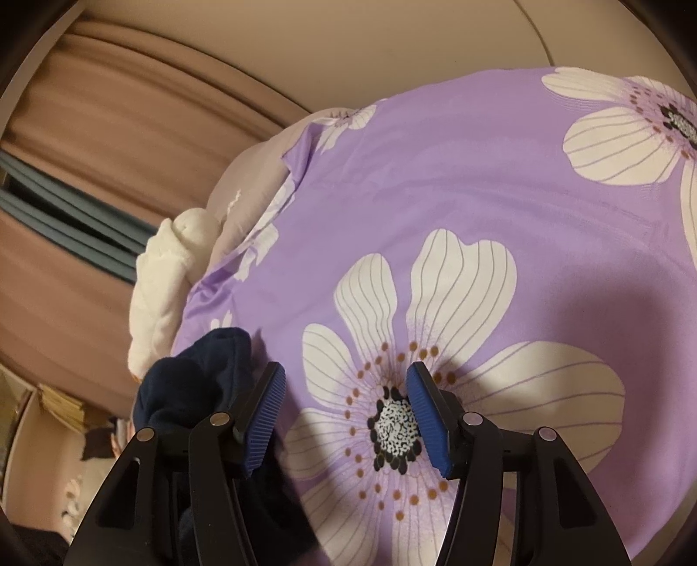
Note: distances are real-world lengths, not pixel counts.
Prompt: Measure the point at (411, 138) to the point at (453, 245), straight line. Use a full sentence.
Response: The distance separating the point at (411, 138) and the point at (453, 245) is roughly 15.8 centimetres.

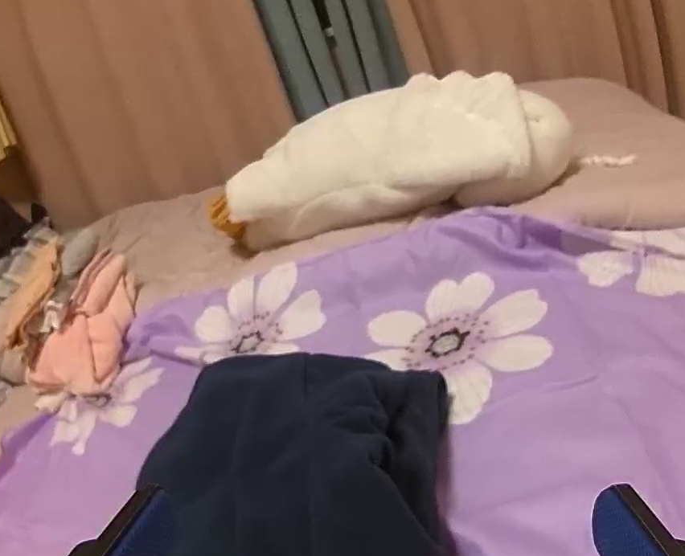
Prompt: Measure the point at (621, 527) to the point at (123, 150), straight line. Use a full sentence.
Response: The distance separating the point at (621, 527) and the point at (123, 150) is roughly 164.9 centimetres.

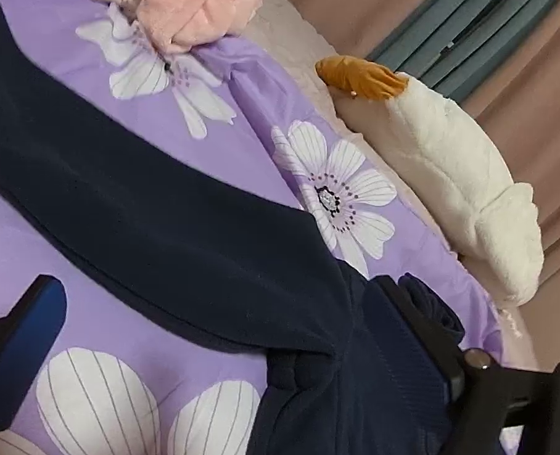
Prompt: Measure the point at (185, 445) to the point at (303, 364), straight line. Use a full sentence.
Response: The distance separating the point at (185, 445) and the point at (303, 364) is roughly 10.0 centimetres.

